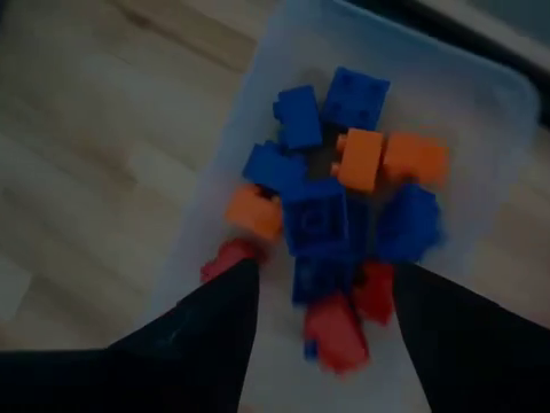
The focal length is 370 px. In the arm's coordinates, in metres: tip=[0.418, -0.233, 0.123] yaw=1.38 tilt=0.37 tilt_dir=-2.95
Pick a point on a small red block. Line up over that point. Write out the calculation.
Small red block: pixel (374, 293)
Spot straight below the gripper: (339, 243)
Gap right in the picture: about 0.018 m
Gap up in the picture: about -0.027 m
Picture right, in the arm's axes = (cos(yaw), sin(yaw)) = (cos(1.38), sin(1.38)) = (0.190, 0.982)
Picture up, in the arm's axes = (-sin(yaw), cos(yaw)) = (-0.982, 0.190)
Move = gap right * picture right + gap up * picture up = 0.018 * (0.190, 0.982) + (-0.027) * (-0.982, 0.190) = (0.030, 0.013) m
New position = tip + move = (0.418, -0.233) + (0.030, 0.013) = (0.448, -0.220) m
Distance to move = sqrt(0.030^2 + 0.013^2) = 0.033 m
Lined up before the move (within 0.02 m)? 0.033 >= 0.02, so no
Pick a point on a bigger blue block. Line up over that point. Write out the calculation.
Bigger blue block: pixel (312, 201)
Spot straight below the gripper: (339, 243)
Gap right in the picture: about -0.013 m
Gap up in the picture: about 0.022 m
Picture right, in the arm's axes = (cos(yaw), sin(yaw)) = (cos(1.38), sin(1.38)) = (0.190, 0.982)
Picture up, in the arm's axes = (-sin(yaw), cos(yaw)) = (-0.982, 0.190)
Move = gap right * picture right + gap up * picture up = -0.013 * (0.190, 0.982) + 0.022 * (-0.982, 0.190) = (-0.024, -0.009) m
New position = tip + move = (0.418, -0.233) + (-0.024, -0.009) = (0.394, -0.242) m
Distance to move = sqrt((-0.024)^2 + (-0.009)^2) = 0.026 m
Lined up before the move (within 0.02 m)? 0.026 >= 0.02, so no
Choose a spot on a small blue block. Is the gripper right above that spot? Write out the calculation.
Small blue block: pixel (358, 91)
Spot straight below the gripper: (339, 243)
Gap right in the picture: about 0.009 m
Gap up in the picture: about 0.083 m
Picture right, in the arm's axes = (cos(yaw), sin(yaw)) = (cos(1.38), sin(1.38)) = (0.190, 0.982)
Picture up, in the arm's axes = (-sin(yaw), cos(yaw)) = (-0.982, 0.190)
Move = gap right * picture right + gap up * picture up = 0.009 * (0.190, 0.982) + 0.083 * (-0.982, 0.190) = (-0.080, 0.025) m
New position = tip + move = (0.418, -0.233) + (-0.080, 0.025) = (0.338, -0.208) m
Distance to move = sqrt((-0.080)^2 + 0.025^2) = 0.084 m
Lined up (within 0.02 m)? 0.084 >= 0.02, so no
